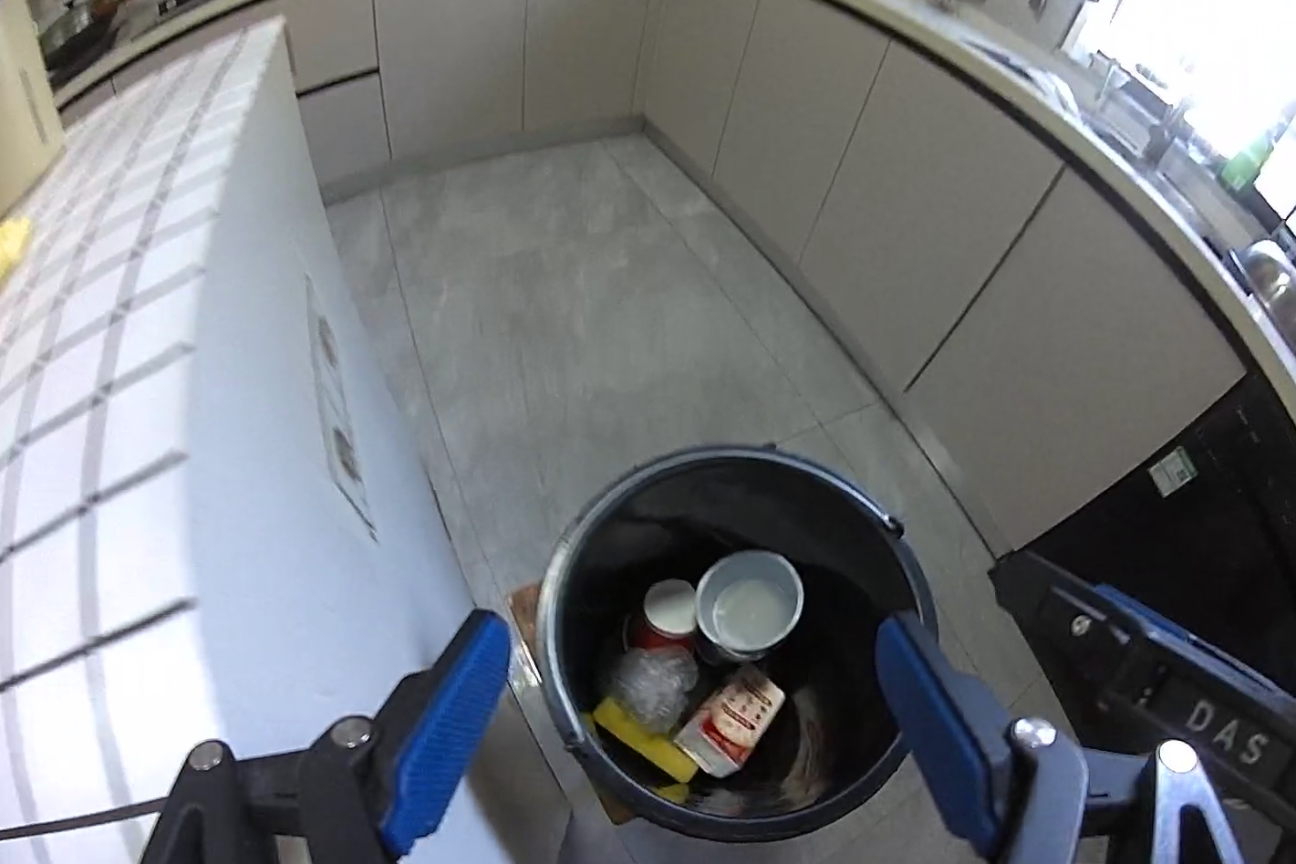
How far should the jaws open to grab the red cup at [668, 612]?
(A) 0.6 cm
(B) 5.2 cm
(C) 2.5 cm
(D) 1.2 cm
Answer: (B)
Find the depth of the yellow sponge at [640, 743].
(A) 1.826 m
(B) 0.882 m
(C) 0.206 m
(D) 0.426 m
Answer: (D)
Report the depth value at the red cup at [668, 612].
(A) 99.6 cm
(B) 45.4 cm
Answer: (B)
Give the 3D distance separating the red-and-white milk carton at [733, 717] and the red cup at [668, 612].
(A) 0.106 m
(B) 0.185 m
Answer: (A)
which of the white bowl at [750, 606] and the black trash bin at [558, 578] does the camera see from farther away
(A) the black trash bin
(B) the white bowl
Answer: (B)
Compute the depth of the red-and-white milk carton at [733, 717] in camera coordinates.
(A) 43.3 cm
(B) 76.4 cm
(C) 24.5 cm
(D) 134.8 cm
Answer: (A)
